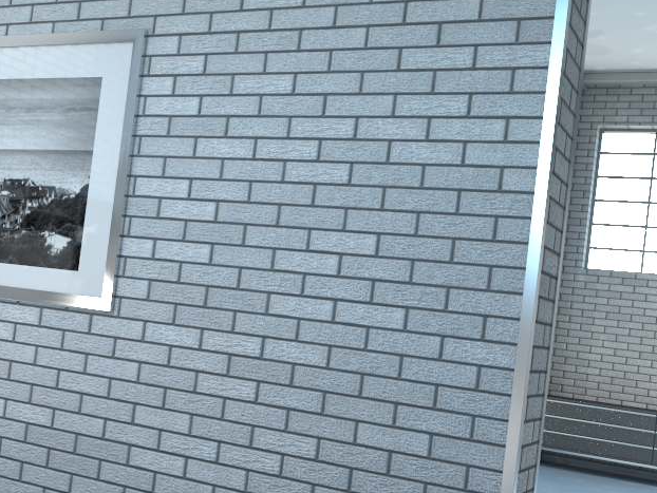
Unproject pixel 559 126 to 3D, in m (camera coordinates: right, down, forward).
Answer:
(0.66, -0.35, 2.77)

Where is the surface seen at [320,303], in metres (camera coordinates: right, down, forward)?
(-0.03, 0.18, 2.93)

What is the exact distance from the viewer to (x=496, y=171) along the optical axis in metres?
2.75

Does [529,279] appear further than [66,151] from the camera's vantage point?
No

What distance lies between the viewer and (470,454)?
2678 mm

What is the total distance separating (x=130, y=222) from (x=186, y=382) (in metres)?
0.61

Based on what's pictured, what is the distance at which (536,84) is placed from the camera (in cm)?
274

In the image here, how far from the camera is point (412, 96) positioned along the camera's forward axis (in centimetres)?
289

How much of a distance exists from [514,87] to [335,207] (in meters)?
0.64

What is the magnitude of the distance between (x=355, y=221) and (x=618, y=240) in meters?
7.56

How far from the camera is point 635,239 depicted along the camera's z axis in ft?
32.2

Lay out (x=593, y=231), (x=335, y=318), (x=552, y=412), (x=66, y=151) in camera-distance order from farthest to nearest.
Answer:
(x=593, y=231)
(x=552, y=412)
(x=66, y=151)
(x=335, y=318)

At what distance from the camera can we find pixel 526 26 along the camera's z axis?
2.77 metres

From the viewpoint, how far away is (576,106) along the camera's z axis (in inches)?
116

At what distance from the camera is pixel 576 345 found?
973 cm

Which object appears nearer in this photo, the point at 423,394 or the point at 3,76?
the point at 423,394

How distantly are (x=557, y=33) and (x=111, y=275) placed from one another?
1661 mm

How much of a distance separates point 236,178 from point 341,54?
0.53m

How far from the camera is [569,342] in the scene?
977cm

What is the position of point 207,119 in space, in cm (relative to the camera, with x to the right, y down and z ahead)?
(-41, -43, 319)

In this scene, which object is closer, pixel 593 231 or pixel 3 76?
pixel 3 76

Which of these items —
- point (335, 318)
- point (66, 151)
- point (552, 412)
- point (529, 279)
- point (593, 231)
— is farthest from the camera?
point (593, 231)

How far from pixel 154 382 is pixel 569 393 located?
7.30 m
